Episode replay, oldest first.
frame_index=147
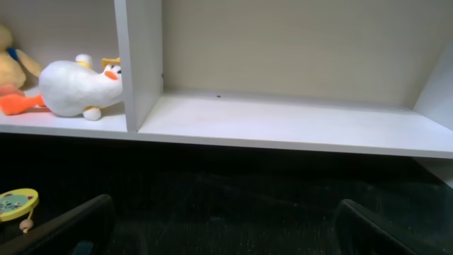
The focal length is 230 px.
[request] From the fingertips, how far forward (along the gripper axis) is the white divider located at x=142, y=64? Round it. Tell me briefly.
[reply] About 0.24 m along the axis.
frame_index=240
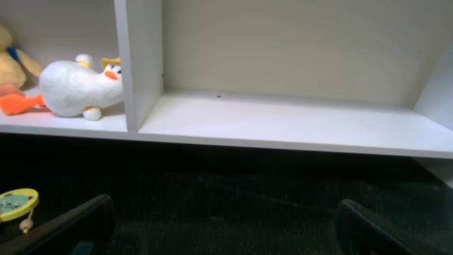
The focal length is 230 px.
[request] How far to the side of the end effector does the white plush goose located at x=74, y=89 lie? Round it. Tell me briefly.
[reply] For the white plush goose located at x=74, y=89: 0.20 m to the left.
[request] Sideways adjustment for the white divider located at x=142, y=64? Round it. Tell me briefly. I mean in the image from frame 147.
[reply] For the white divider located at x=142, y=64: 0.12 m to the left.
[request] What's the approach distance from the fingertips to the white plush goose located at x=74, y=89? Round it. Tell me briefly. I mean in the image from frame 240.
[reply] The white plush goose located at x=74, y=89 is 0.21 m ahead.
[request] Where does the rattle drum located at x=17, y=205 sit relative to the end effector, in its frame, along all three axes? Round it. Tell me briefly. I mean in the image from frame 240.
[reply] Approximately 0.25 m to the left, 0.14 m down and 0.12 m forward.
